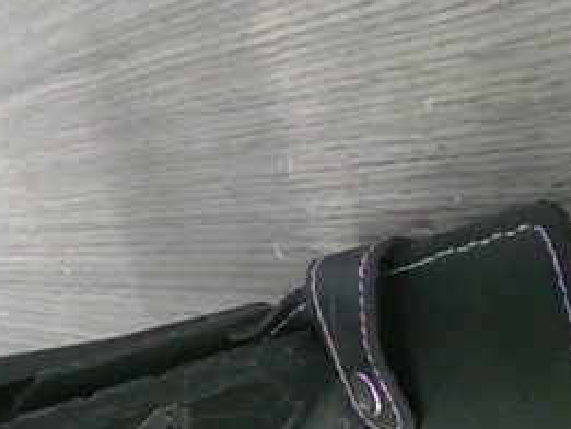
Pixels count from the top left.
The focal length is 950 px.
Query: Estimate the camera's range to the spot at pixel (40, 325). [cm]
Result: About 33.7 cm
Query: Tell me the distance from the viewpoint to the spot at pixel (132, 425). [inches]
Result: About 7.1 in
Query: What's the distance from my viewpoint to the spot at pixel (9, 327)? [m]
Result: About 0.358 m
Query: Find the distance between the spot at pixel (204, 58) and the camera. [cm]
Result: About 22.7 cm
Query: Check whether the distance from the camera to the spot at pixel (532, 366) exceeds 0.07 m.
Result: Yes
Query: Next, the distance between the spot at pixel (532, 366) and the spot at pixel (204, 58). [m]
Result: About 0.111 m
